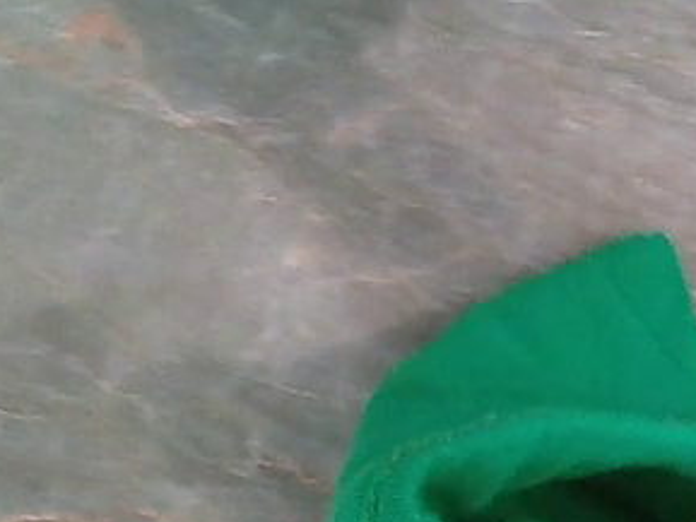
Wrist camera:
<question>Is point (x=66, y=350) or is point (x=533, y=261) the farther one from the camera?</question>
<answer>Point (x=533, y=261) is the farther one.</answer>
<question>Next, the distance between point (x=475, y=316) and point (x=408, y=275).</question>
<answer>Roughly 0.024 m in a straight line.</answer>
<question>How much distance lies between point (x=463, y=364) and point (x=331, y=236), point to point?</question>
<answer>About 0.055 m.</answer>
<question>how about point (x=463, y=241), is it farther than 0.4 m from the camera</question>
<answer>no</answer>
<question>Distance, point (x=463, y=241) to point (x=533, y=261)?</question>
<answer>0.025 m</answer>
